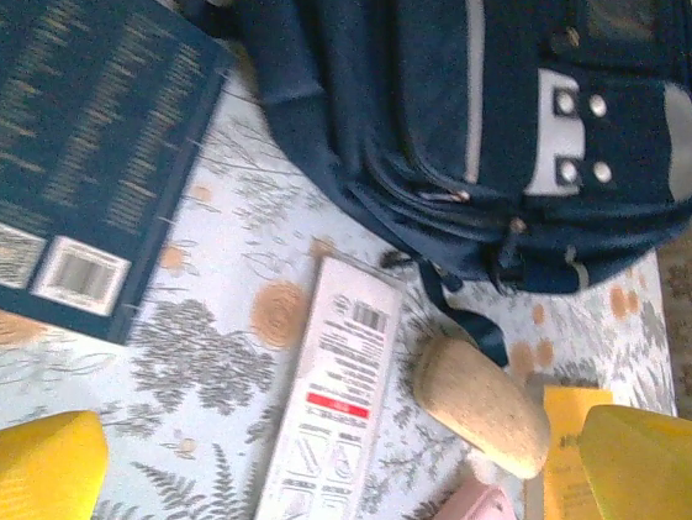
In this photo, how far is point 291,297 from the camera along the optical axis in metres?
0.308

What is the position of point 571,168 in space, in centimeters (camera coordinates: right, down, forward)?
(19.4, -7.9, 41.5)

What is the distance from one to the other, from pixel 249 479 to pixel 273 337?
82 millimetres

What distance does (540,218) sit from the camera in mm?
404

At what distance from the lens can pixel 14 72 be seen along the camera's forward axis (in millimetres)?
217

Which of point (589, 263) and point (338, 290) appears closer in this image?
point (338, 290)

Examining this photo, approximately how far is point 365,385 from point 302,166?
0.153 m

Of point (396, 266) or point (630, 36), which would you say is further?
point (630, 36)

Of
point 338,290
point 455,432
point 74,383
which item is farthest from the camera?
point 455,432

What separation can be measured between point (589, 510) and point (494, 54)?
1.381ft

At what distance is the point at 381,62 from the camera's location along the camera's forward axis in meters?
0.294

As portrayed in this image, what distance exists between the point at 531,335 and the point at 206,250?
1.085ft

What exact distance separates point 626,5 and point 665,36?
0.163 feet

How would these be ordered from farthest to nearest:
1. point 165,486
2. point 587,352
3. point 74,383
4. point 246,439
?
1. point 587,352
2. point 246,439
3. point 165,486
4. point 74,383

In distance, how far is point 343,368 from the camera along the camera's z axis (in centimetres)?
31.8

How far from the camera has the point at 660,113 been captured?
442mm

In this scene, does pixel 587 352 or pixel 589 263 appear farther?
pixel 587 352

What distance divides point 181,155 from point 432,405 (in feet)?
0.772

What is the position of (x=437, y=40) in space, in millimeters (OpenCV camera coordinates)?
(59, -142, 309)

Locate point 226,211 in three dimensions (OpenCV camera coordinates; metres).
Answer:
(-0.072, -0.029, 0.287)

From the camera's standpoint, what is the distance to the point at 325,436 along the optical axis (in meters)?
0.306

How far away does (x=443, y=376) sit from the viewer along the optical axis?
34.3 cm

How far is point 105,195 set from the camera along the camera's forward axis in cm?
23.7
